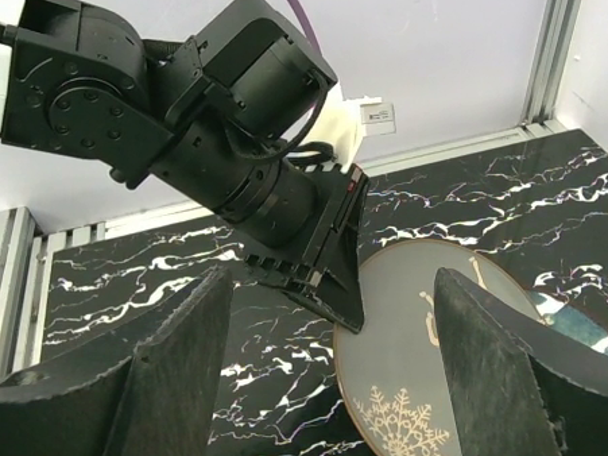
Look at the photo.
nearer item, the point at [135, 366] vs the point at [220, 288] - The point at [135, 366].
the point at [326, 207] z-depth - 0.35 meters.
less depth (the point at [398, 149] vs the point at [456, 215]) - The point at [456, 215].
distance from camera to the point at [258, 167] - 0.32 meters.
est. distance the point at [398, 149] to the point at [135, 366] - 0.71 meters.
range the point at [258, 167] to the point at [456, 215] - 0.36 meters.
